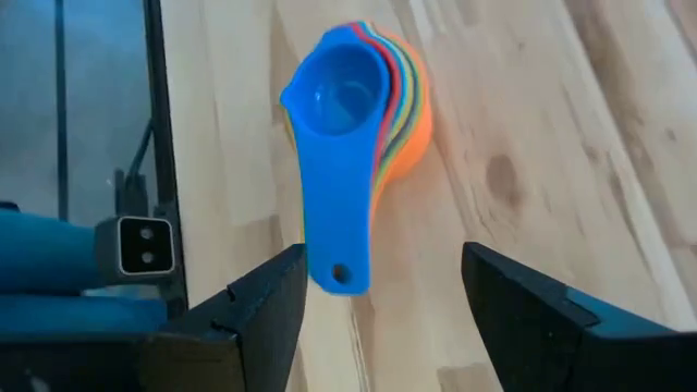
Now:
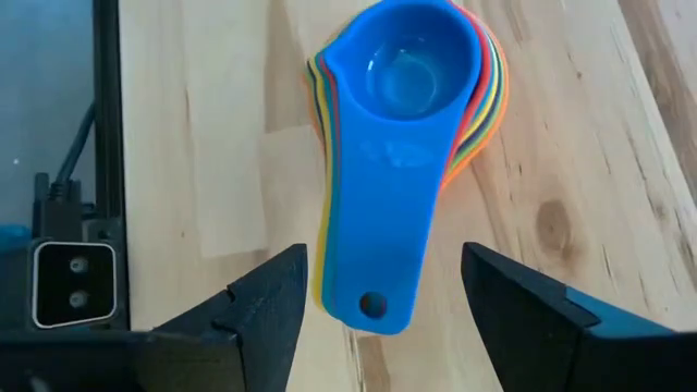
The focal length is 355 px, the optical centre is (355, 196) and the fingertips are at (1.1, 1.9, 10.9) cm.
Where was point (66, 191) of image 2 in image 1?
[136, 182]
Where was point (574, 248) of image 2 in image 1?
[519, 194]
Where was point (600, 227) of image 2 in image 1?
[541, 173]
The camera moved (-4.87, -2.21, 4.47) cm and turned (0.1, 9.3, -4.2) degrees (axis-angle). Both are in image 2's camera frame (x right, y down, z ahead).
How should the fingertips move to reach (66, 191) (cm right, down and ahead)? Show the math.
In image 1: (136, 182)
Lens distortion: small
Corrected for the turn = (136, 182) rotated by (-0.1, -9.3, 4.2) degrees = (49, 161)
Parallax in y = 161 - 191 = -30 px
Pixels from centre = 161 - 196 = -35 px
Depth = (focal length * move down - pixels from centre * move ahead) / parallax = (355 * (-2.21) - (-35) * 4.47) / (-30) = (-784.55 - (-156.45)) / (-30) = -628.1 / (-30) = 20.9 cm
Right of the camera ~ -17.3 cm
Down from the camera ~ -0.3 cm
Offset = (right, down, depth) - fingertips = (-17.3, -0.3, 20.9) - (1.1, 1.9, 10.9) = (-18.4, -2.2, 10.0) cm
Between the fingers? no
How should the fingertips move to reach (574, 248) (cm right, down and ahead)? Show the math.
In image 1: (519, 194)
Lens distortion: small
Corrected for the turn = (519, 194) rotated by (-0.1, -9.3, 4.2) degrees = (453, 204)
Parallax in x = 453 - 574 = -121 px
Pixels from centre = 453 - 355 = 98 px
Depth = (focal length * move right - pixels from centre * move ahead) / parallax = (355 * (-4.87) - 98 * 4.47) / (-121) = (-1728.85 - 438.06) / (-121) = -2166.91 / (-121) = 17.9 cm
Right of the camera = (x - centre x) * depth / focal length = (574 - 355) * 17.9 / 355 = 11.0 cm
Down from the camera = (y - centre y) * depth / focal length = (248 - 196) * 17.9 / 355 = 2.6 cm
Offset = (right, down, depth) - fingertips = (11.0, 2.6, 17.9) - (1.1, 1.9, 10.9) = (9.9, 0.7, 7.0) cm
Between the fingers? no
